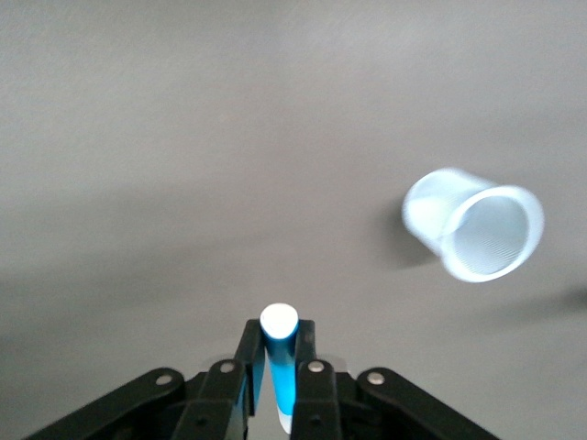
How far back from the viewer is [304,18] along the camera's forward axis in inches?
12.53

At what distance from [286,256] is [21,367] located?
1.073 feet

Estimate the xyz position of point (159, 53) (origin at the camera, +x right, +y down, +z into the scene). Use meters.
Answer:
(-0.121, -0.149, 0.313)

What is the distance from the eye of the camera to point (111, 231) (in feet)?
1.183

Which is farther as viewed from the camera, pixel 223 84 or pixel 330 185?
pixel 330 185

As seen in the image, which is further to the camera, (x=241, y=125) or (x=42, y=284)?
(x=42, y=284)

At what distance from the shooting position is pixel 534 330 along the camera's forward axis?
0.484m

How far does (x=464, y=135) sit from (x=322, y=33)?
0.183 metres

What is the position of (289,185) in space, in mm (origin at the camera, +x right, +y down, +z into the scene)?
(-7, -37, 369)

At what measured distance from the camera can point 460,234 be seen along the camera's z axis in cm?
39.7

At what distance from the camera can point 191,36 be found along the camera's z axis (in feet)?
1.021

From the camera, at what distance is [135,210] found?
35.7cm

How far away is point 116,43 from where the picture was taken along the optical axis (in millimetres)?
306

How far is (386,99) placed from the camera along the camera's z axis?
0.353 metres

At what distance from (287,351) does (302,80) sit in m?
0.268

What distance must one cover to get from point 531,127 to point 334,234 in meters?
0.244

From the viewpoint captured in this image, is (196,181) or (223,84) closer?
(223,84)
